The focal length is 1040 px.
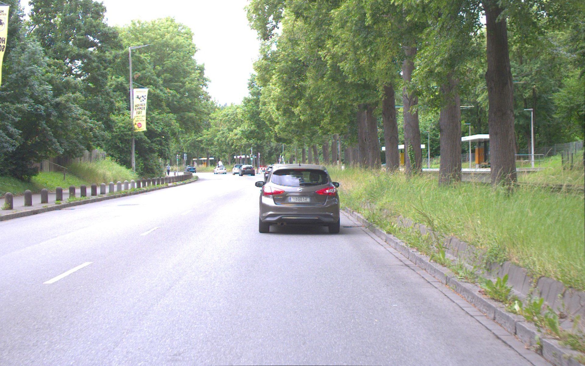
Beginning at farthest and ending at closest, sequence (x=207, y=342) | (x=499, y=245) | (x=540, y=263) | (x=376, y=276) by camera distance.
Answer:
(x=376, y=276) → (x=499, y=245) → (x=540, y=263) → (x=207, y=342)

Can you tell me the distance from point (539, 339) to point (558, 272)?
1.88 m

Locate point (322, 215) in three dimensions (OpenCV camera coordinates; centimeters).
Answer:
(67, 75, 2163)

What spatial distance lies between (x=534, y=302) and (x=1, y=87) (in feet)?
115

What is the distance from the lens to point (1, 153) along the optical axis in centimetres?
4341

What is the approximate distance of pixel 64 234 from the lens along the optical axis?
22.1 meters

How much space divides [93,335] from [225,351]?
1.44 m

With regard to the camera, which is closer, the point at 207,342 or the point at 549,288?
the point at 207,342

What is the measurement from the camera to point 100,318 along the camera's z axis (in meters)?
10.2

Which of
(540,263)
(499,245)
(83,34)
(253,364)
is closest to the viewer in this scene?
(253,364)

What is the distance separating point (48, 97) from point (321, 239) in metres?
32.7

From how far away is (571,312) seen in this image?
9118 millimetres

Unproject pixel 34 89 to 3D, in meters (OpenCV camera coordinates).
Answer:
(-11.31, -3.92, 46.09)

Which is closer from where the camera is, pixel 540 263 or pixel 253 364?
pixel 253 364

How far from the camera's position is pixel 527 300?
10573 millimetres

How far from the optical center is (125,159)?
257ft

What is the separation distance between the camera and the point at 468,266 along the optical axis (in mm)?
13099

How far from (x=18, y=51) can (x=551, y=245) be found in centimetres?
3846

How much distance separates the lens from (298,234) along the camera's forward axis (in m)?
22.2

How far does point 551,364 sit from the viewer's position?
8104mm

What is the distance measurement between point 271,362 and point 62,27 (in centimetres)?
5954

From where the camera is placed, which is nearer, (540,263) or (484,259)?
(540,263)

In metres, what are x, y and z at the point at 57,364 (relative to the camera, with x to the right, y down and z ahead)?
(-1.75, 1.37, 7.81)
